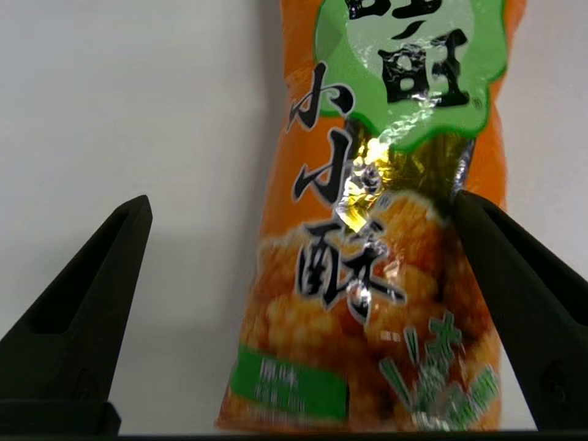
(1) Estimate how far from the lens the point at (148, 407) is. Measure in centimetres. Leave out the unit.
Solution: 18.2
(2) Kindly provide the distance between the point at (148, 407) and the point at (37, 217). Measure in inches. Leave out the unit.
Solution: 4.6
